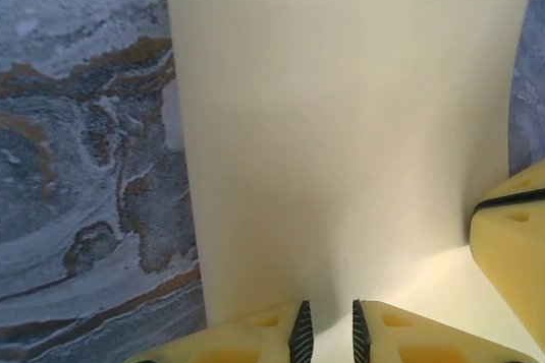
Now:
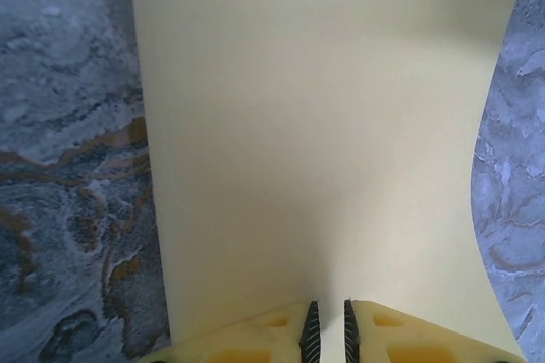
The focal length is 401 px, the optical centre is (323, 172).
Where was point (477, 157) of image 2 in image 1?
[515, 95]
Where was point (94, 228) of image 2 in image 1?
[106, 143]
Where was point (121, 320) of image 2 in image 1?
[137, 235]
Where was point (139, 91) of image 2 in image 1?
[143, 8]
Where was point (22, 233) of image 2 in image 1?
[40, 143]
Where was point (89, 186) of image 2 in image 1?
[99, 102]
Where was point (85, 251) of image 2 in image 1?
[99, 165]
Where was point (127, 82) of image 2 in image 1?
[131, 0]
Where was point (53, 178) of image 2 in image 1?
[65, 92]
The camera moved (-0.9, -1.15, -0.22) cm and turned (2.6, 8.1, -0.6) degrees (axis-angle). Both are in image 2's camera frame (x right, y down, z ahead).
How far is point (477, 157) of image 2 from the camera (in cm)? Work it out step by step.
In image 1: (515, 95)
Lens distortion: small
With the camera's turn undone = (515, 95) rotated by (-2.6, -8.1, 0.6) degrees = (449, 119)
Disparity in y = 119 - 157 = -38 px
Pixels from centre = 119 - 172 = -53 px
Depth = (focal length * move down - pixels from centre * move ahead) / disparity = (401 * (-1.15) - (-53) * (-0.22)) / (-38) = (-461.15 - 11.66) / (-38) = -472.81 / (-38) = 12.4 cm
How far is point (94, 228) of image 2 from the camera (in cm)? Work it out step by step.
In image 1: (106, 143)
Lens distortion: small
With the camera's turn undone = (106, 143) rotated by (-2.6, -8.1, 0.6) degrees = (27, 157)
Disparity in y = 157 - 228 = -71 px
Pixels from centre = 157 - 172 = -15 px
Depth = (focal length * move down - pixels from centre * move ahead) / disparity = (401 * (-1.15) - (-15) * (-0.22)) / (-71) = (-461.15 - 3.3) / (-71) = -464.45 / (-71) = 6.5 cm
